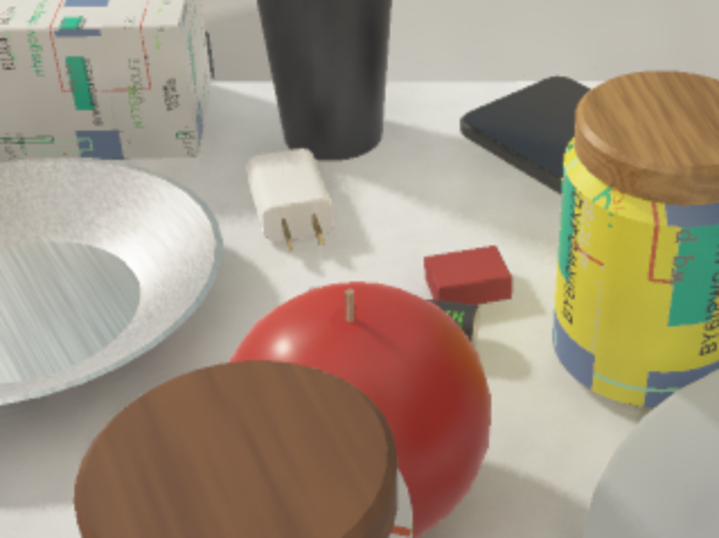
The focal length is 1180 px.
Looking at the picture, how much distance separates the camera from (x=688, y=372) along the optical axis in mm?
403

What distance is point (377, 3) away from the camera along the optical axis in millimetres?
516

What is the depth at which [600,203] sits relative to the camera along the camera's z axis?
37.5 centimetres

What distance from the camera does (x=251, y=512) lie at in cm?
23.9
